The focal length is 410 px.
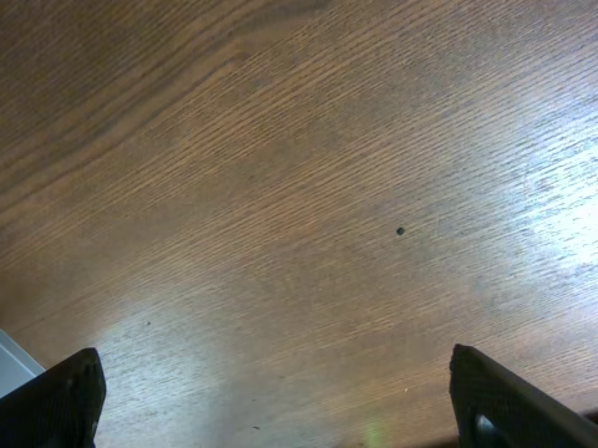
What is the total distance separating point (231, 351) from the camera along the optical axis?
281mm

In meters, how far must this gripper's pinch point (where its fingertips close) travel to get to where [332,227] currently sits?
0.148

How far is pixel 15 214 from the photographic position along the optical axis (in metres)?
0.242

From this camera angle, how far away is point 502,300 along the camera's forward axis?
25.3cm

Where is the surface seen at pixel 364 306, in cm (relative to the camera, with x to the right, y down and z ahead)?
(4.1, 5.2, 25.9)

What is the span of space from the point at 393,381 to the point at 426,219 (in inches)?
4.86

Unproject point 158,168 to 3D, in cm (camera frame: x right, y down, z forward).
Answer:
(-8.0, -3.2, 22.5)

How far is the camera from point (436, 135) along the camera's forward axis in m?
0.212

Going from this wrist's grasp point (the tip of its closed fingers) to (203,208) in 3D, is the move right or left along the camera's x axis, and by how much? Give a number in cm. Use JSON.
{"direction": "left", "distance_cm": 4.9}

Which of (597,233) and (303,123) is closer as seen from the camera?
(303,123)

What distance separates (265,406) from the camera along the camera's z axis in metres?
0.302

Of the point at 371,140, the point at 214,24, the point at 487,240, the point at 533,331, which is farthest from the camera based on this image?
the point at 533,331

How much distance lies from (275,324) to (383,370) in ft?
0.265

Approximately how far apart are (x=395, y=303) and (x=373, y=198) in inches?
2.84

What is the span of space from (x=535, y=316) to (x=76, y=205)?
28.9cm

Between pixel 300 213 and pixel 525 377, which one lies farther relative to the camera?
pixel 525 377

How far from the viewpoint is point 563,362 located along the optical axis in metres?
0.271

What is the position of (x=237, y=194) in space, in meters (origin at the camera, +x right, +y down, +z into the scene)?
(-0.036, -0.017, 0.230)

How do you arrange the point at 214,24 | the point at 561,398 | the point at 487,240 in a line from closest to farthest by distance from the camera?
the point at 214,24
the point at 487,240
the point at 561,398

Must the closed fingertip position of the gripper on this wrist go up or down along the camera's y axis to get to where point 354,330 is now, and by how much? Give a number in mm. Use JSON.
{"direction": "down", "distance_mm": 35}

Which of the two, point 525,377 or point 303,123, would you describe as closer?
point 303,123

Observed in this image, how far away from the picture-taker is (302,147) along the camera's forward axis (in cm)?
21.7

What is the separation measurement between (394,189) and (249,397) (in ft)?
0.616

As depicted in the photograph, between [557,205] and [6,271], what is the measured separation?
343 millimetres

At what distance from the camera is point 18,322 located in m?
0.281

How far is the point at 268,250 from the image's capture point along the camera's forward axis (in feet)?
0.803

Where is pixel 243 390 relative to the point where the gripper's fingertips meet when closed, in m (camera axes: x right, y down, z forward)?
(-0.034, 0.088, 0.201)
